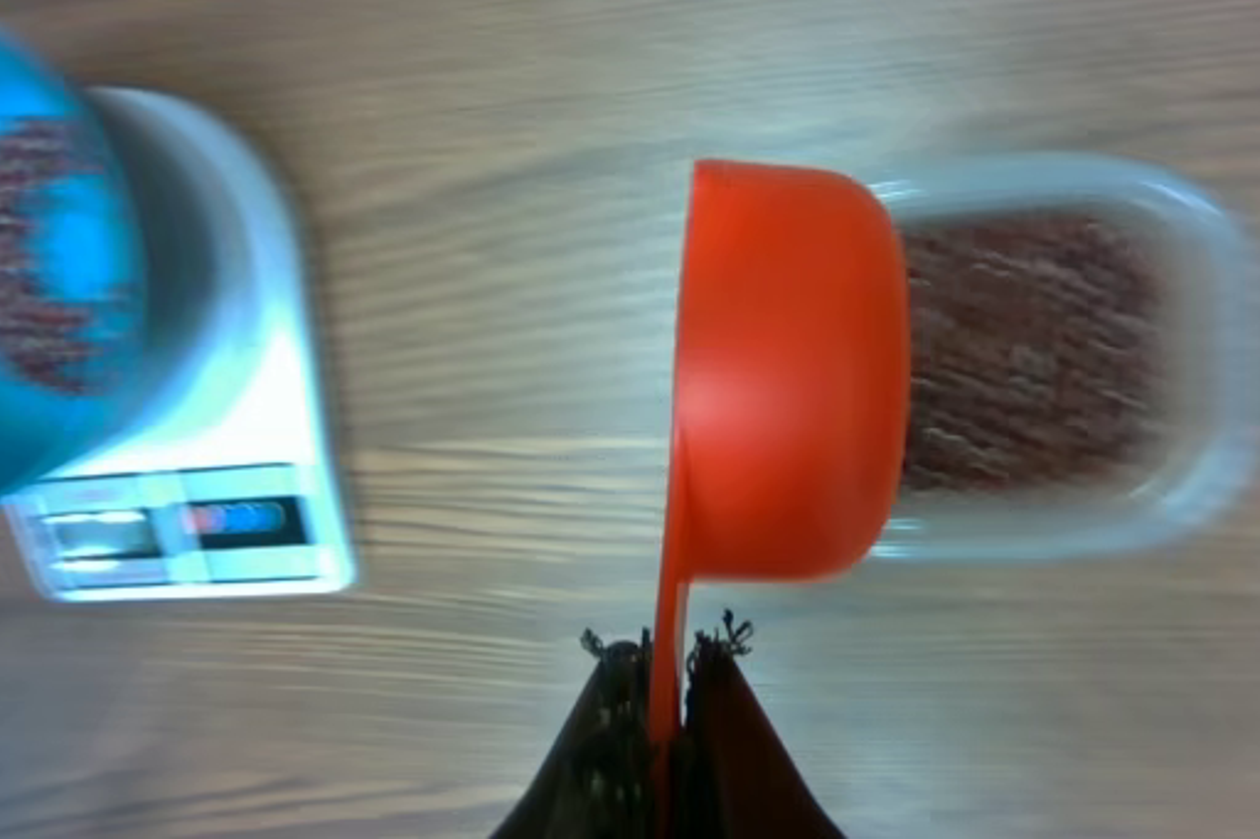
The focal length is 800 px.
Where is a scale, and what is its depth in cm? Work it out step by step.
Pixel: (193, 515)
Opposite edges: (168, 97), (182, 596)
Span in pixels = √((182 - 168)² + (596 - 97)²) = 499 px
Real span ≈ 21.7 cm
Distance from the camera = focal length · real span / span in pixels = 800 · 21.7 / 499 = 34.8 cm
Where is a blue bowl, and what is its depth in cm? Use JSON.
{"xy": [1, 424], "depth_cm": 31.6}
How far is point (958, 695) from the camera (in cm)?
32.8
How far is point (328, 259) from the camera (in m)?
0.34
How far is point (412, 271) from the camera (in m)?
0.34
